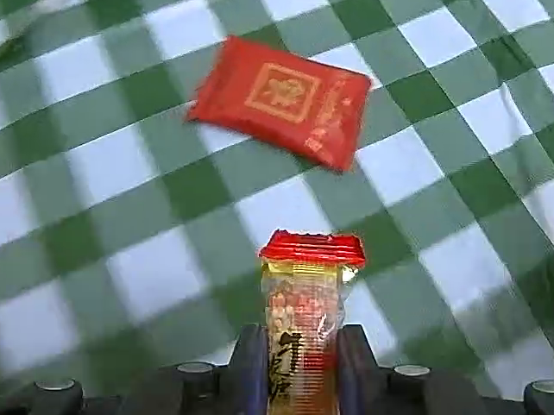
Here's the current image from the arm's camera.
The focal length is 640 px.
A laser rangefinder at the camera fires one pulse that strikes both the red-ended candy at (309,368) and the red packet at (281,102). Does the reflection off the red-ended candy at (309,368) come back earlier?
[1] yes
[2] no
[1]
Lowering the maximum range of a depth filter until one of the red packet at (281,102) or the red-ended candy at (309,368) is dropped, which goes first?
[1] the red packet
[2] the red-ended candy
[1]
